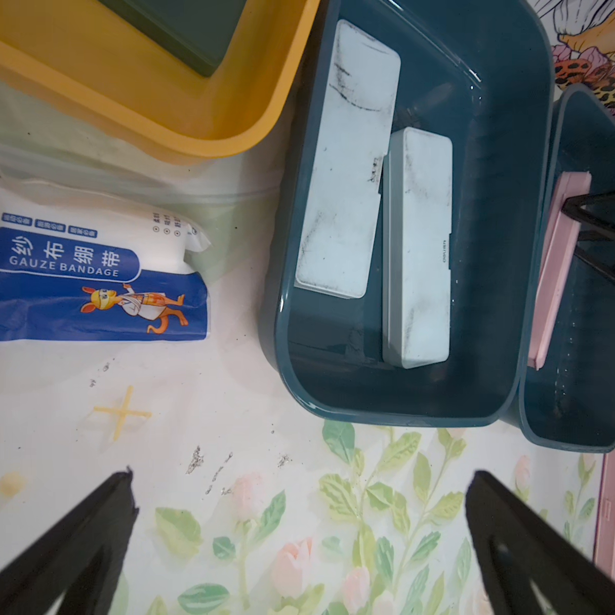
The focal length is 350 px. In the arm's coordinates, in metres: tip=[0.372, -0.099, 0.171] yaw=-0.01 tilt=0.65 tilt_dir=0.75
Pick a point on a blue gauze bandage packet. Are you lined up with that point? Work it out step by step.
Blue gauze bandage packet: pixel (33, 259)
Spot straight below the gripper: (191, 370)
Error right in the image ≈ -0.079 m
Error up in the image ≈ 0.066 m
Image right, in the arm's axes = (cos(yaw), sin(yaw)) = (cos(-0.01), sin(-0.01)) = (1.000, -0.010)
Image up, in the arm's axes = (-sin(yaw), cos(yaw)) = (0.010, 1.000)
Move = error right · image right + error up · image up = -0.079 · (1.000, -0.010) + 0.066 · (0.010, 1.000) = (-0.078, 0.067) m
Goal = tip + move = (0.372, -0.099) + (-0.078, 0.067) = (0.294, -0.032) m
Length of the move = √((-0.078)² + 0.067²) = 0.103 m
Lined up (within 0.02 m)? 0.103 ≥ 0.02, so no
